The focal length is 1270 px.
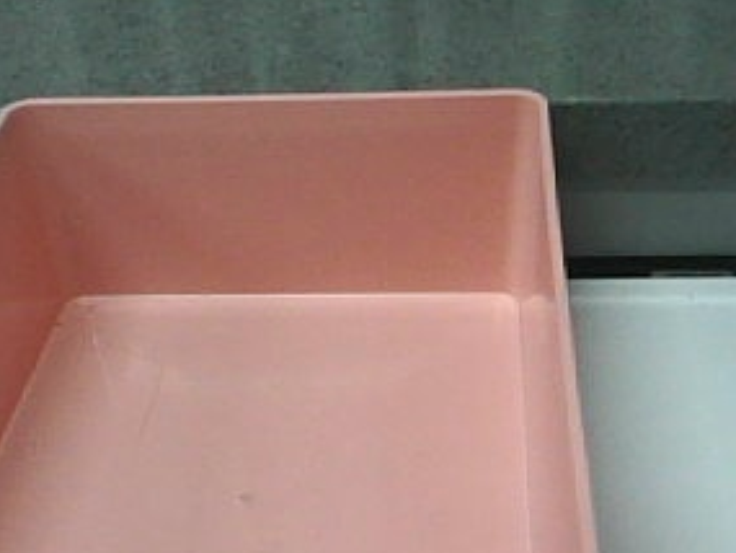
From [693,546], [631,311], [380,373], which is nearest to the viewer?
[693,546]

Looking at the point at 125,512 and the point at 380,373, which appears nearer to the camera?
the point at 125,512

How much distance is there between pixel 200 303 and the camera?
604mm

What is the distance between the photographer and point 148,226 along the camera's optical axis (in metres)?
0.591

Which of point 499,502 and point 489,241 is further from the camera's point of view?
point 489,241

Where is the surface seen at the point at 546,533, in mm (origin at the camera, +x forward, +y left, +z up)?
(411, -58, -84)

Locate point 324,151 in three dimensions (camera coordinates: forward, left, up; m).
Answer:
(0.565, 0.019, 0.055)

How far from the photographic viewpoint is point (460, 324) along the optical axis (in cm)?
58.1

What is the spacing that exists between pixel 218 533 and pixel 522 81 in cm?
24.8

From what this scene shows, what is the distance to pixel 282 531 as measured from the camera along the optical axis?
1.550 feet

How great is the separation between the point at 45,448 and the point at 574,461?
0.259 meters

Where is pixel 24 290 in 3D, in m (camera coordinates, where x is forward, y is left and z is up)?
(0.558, 0.151, -0.006)

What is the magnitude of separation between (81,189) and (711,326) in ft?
0.958

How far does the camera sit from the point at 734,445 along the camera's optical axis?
19.99 inches

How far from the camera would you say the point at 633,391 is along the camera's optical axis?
0.539 meters

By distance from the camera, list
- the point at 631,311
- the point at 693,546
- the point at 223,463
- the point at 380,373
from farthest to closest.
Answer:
the point at 631,311 → the point at 380,373 → the point at 223,463 → the point at 693,546

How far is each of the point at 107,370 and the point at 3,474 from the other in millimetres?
74

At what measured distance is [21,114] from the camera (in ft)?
1.849

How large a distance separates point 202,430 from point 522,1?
0.286 m

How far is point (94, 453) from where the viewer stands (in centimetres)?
51.4

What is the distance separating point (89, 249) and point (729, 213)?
301mm

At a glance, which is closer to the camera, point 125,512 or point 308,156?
point 125,512

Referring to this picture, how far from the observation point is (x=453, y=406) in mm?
531
